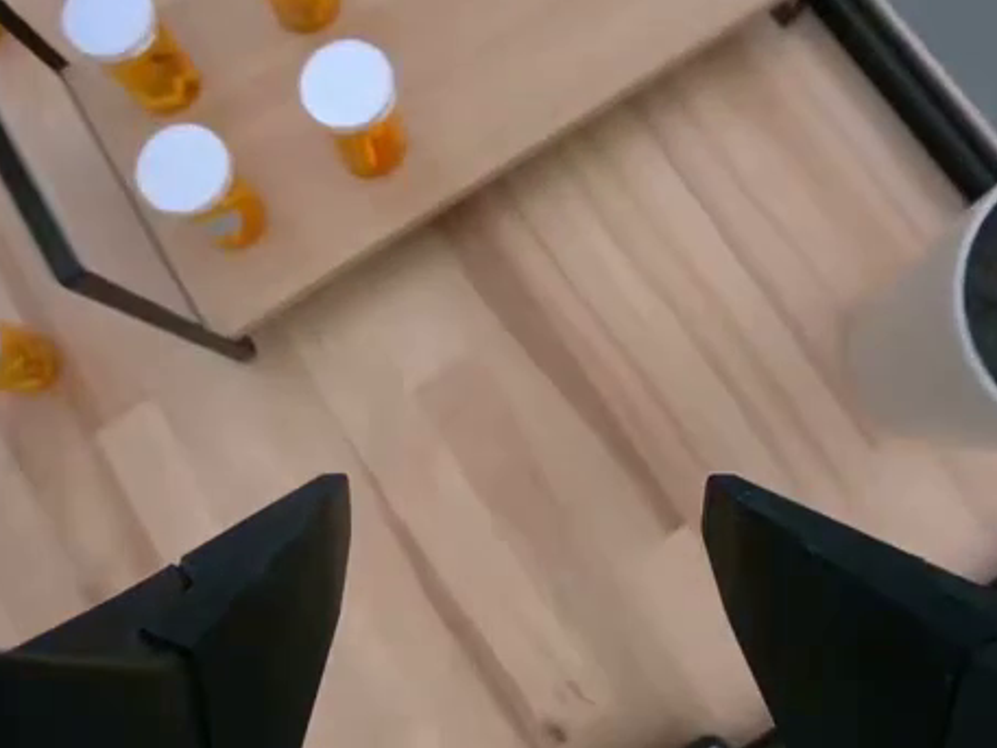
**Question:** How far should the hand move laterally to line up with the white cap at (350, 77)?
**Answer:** About 6.7 cm to the left.

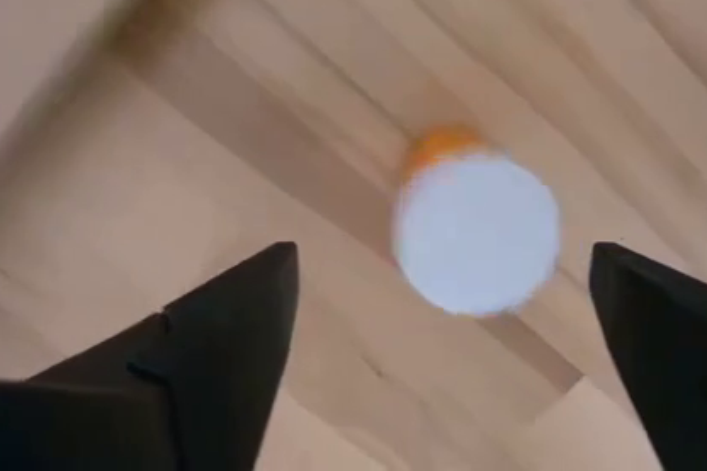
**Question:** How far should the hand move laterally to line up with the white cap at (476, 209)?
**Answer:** About 1.0 cm to the right.

